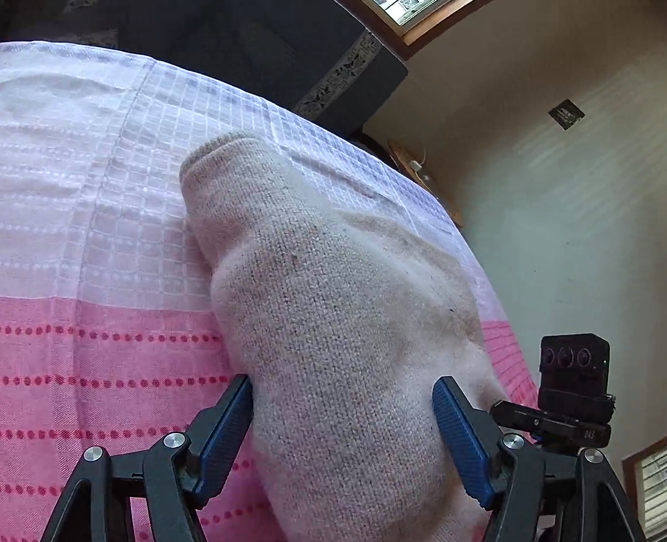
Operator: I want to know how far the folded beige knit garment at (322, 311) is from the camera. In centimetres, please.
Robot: 10.0
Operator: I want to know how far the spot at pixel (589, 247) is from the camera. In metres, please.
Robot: 1.099
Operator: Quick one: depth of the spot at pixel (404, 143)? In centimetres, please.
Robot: 157.7
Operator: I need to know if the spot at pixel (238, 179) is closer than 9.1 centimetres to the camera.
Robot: No
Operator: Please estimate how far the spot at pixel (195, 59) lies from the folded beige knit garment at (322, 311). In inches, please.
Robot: 37.7
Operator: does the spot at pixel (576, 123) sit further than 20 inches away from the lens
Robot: Yes
